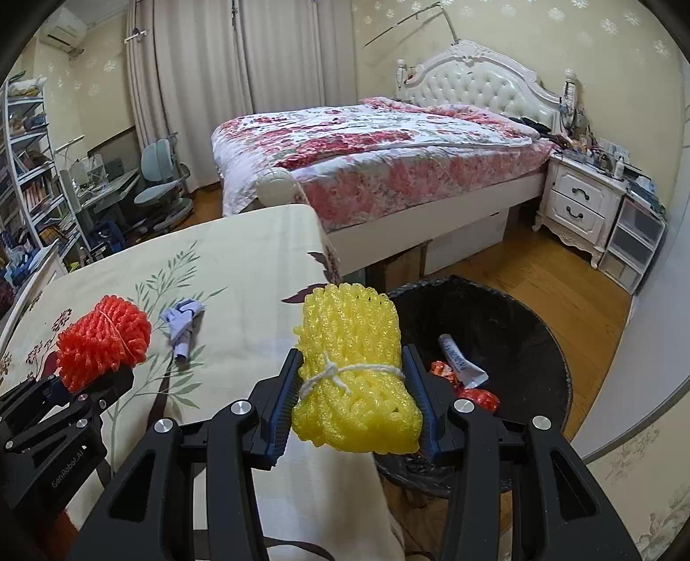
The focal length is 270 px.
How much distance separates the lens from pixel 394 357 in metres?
0.097

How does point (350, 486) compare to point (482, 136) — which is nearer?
point (350, 486)

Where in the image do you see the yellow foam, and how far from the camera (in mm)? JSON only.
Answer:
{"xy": [352, 359], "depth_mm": 91}

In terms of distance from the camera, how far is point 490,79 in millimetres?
1473

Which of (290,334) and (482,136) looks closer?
(290,334)

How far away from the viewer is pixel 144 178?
2005mm

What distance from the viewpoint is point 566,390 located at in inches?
7.77

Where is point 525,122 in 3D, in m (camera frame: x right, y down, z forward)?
(1.195, -1.068, 1.280)

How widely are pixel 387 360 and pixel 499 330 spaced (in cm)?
30.4

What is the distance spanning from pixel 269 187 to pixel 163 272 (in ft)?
1.100

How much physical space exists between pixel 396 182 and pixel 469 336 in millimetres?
561

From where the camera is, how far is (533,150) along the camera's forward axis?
105.9 centimetres

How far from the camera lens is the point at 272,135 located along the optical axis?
104.4 centimetres

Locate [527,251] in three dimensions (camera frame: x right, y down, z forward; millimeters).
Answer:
(1056, -177, 1310)

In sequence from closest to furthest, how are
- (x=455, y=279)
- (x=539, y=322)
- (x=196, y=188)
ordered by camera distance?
(x=539, y=322) < (x=455, y=279) < (x=196, y=188)

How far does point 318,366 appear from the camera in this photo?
0.094 meters

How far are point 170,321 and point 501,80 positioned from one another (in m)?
2.406

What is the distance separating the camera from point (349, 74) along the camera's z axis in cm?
253.4

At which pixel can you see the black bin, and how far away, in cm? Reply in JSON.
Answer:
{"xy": [525, 318], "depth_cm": 29.0}
